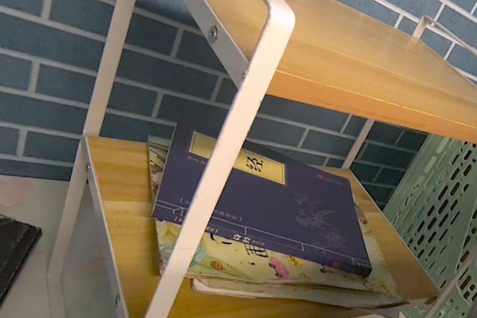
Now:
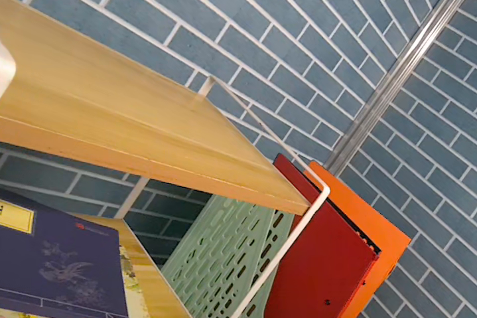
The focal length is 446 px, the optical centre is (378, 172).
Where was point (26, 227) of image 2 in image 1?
[281, 179]
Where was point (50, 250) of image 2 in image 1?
[301, 199]
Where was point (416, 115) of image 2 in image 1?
out of view
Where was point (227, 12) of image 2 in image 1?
out of view
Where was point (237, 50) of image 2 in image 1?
out of view
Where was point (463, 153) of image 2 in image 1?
out of view
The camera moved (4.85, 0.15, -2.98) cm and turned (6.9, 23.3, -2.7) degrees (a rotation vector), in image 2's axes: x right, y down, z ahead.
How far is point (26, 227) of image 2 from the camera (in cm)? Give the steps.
Match in image 1: (281, 179)
Lens distortion: small, but non-square pixels can throw off triangulation
Depth by eye ≈ 38.7 cm
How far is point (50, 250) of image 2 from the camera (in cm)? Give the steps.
Match in image 1: (301, 199)
Lens distortion: small, but non-square pixels can throw off triangulation
Depth by eye ≈ 38.5 cm
